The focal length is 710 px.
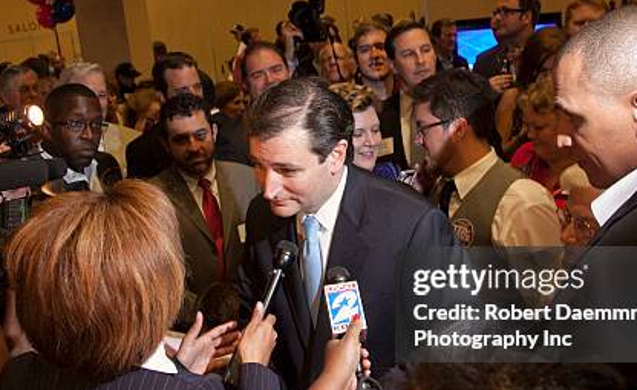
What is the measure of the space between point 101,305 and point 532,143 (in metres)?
1.84

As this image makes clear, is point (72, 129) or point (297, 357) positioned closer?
point (297, 357)

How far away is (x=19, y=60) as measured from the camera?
12.7 metres

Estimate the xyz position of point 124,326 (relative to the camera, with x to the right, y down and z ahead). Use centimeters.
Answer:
(-30, 20, 109)

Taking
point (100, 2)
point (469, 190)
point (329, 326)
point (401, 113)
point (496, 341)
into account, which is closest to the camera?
point (496, 341)

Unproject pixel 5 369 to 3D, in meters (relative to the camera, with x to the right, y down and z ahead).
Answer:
(-0.57, 0.32, 1.28)

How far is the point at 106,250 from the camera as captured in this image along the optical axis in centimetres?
111

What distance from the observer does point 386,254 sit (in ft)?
5.57

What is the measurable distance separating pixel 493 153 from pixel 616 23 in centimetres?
70

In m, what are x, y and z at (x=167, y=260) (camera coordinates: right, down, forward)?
(-0.25, 0.11, 1.16)

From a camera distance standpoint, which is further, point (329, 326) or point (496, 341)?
point (329, 326)

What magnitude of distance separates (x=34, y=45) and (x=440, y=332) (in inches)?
491

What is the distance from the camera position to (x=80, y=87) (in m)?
2.84

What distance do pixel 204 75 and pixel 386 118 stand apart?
1.37 metres

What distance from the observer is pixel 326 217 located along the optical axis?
1768 mm

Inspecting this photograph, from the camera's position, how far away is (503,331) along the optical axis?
1371 mm

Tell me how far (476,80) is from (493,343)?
45.7 inches

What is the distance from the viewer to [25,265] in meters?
1.13

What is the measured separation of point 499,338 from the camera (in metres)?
1.36

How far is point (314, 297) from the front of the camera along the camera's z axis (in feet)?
5.72

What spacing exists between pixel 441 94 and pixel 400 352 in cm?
89

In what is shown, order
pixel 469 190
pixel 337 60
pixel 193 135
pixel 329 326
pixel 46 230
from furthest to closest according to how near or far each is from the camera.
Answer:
pixel 337 60 > pixel 193 135 > pixel 469 190 > pixel 329 326 > pixel 46 230

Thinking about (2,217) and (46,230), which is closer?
(46,230)
